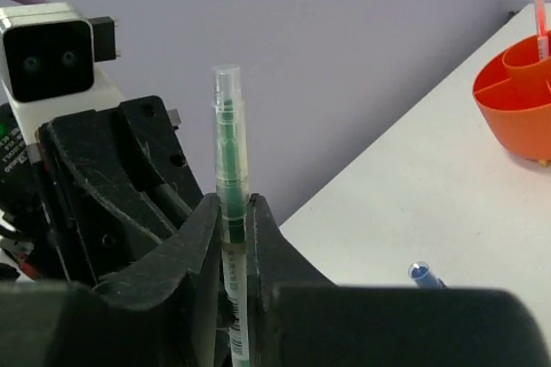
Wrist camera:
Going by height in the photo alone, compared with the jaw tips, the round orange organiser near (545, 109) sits higher.
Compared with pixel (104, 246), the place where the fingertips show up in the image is higher.
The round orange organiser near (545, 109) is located 43.1 cm from the end effector's fingertips.
